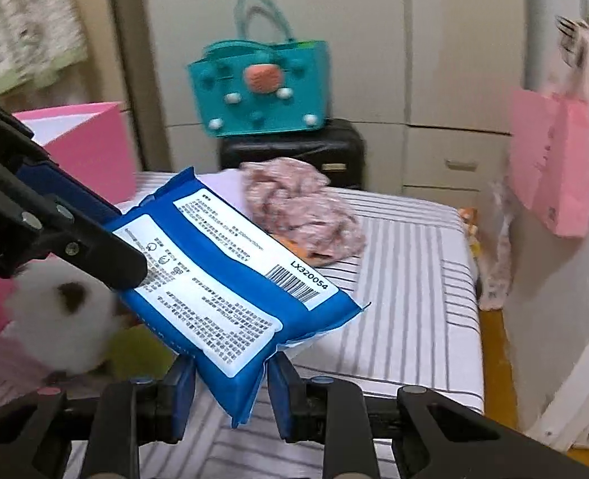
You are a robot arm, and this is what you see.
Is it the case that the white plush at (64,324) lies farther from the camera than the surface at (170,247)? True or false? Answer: True.
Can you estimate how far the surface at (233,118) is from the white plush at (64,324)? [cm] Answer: 83.4 centimeters.
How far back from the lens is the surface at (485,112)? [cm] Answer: 108.2 centimeters.
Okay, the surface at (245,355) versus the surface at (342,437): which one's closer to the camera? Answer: The surface at (342,437).
